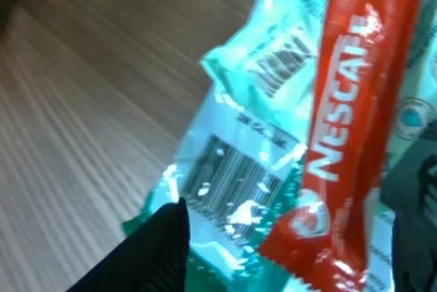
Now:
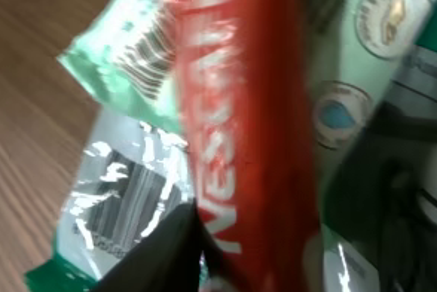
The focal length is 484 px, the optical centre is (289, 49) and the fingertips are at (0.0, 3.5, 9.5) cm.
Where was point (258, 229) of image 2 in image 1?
[353, 169]
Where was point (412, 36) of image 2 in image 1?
out of view
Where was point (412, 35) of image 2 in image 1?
out of view
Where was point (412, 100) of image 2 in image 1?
out of view
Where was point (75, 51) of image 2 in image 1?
[210, 57]
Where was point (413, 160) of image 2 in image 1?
out of view
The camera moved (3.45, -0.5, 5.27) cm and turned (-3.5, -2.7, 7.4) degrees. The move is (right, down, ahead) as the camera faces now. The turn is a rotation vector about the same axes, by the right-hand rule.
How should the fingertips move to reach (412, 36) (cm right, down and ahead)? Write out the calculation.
Match in image 1: out of view, so can't triangulate
Depth ≈ 7.8 cm
Right of the camera = (x - centre x) × depth / focal length = (412 - 289) × 7.8 / 484 = 2.0 cm
Down from the camera = (y - centre y) × depth / focal length = (36 - 49) × 7.8 / 484 = -0.2 cm
From the fingertips = (right, down, depth) - fingertips = (2.0, -0.2, 7.8) - (0.0, 3.5, 9.5) = (2.0, -3.7, -1.7) cm
Would the fingertips close on that exact spot? no
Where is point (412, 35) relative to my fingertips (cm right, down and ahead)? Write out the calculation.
Match in image 1: out of view, so can't triangulate
Depth ≈ 7.8 cm
Right of the camera = (x - centre x) × depth / focal length = (412 - 289) × 7.8 / 484 = 2.0 cm
Down from the camera = (y - centre y) × depth / focal length = (35 - 49) × 7.8 / 484 = -0.2 cm
From the fingertips = (right, down, depth) - fingertips = (2.0, -0.2, 7.8) - (0.0, 3.5, 9.5) = (2.0, -3.7, -1.7) cm
Would the fingertips close on that exact spot? no
